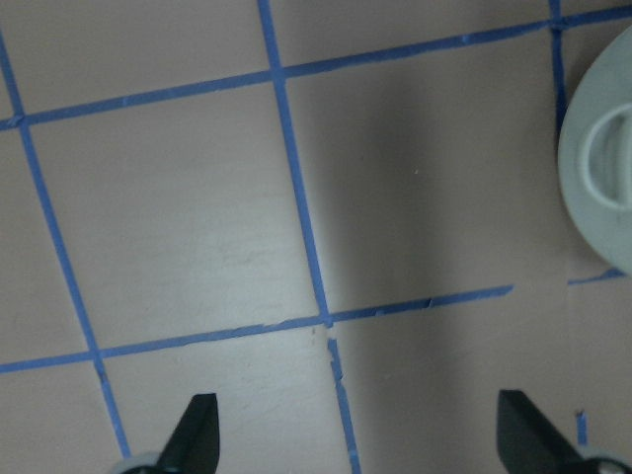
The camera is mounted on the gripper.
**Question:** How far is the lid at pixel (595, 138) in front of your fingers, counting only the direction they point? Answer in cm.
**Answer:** 22.5 cm

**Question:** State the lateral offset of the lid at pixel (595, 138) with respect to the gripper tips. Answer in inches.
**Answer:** 8.4 in to the right

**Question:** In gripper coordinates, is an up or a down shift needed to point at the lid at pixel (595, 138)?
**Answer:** up

